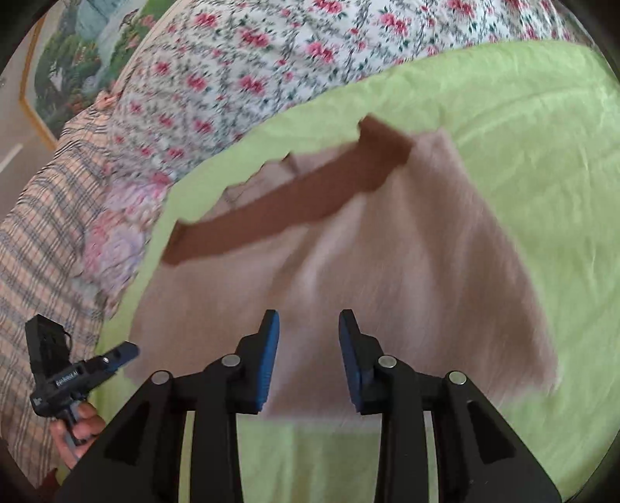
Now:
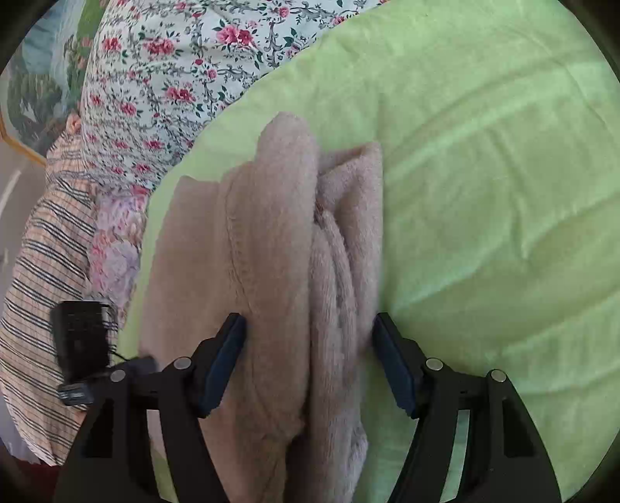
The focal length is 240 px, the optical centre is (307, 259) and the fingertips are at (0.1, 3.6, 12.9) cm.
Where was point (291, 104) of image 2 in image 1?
[363, 109]
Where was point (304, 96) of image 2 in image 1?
[375, 105]
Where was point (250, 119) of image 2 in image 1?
[319, 117]
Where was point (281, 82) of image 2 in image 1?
[355, 94]
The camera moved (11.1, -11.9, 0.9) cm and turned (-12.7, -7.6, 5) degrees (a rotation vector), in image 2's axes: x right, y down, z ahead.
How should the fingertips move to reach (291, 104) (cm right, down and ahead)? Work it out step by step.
Match in image 1: (363, 109)
Lens distortion: too large to triangulate
Depth by eye ≈ 20.6 cm
Right of the camera ≈ -1.6 cm
Down from the camera ≈ -15.7 cm
From the fingertips = (right, down, depth) − fingertips = (-1.6, -15.7, 20.6) − (0.1, 3.6, 12.9) = (-1.7, -19.3, 7.7) cm
Would the fingertips close on that exact spot? no
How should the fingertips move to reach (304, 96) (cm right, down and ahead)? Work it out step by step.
Match in image 1: (375, 105)
Lens distortion: too large to triangulate
Depth by eye ≈ 19.4 cm
Right of the camera ≈ -0.3 cm
Down from the camera ≈ -15.9 cm
From the fingertips = (right, down, depth) − fingertips = (-0.3, -15.9, 19.4) − (0.1, 3.6, 12.9) = (-0.4, -19.5, 6.5) cm
Would the fingertips close on that exact spot? no
